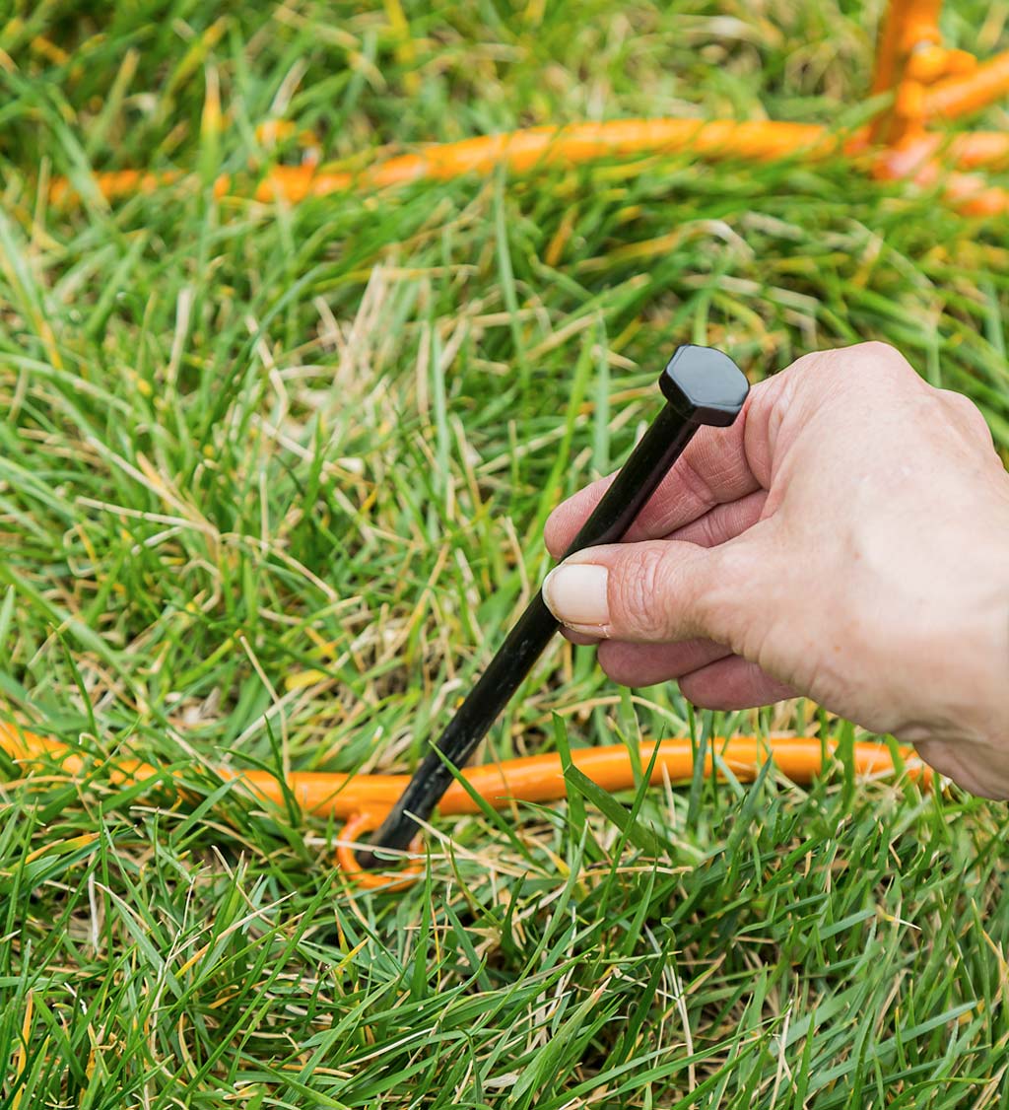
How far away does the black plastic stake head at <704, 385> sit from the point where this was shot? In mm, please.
385
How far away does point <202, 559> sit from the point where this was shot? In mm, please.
557
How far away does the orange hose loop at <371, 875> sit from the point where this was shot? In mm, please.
509
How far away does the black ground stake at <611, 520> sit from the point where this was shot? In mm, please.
426
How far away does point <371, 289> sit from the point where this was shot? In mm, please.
632
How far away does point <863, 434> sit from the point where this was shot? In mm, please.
407
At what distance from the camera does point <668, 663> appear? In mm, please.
471
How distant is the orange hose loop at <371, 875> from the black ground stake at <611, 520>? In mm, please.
141
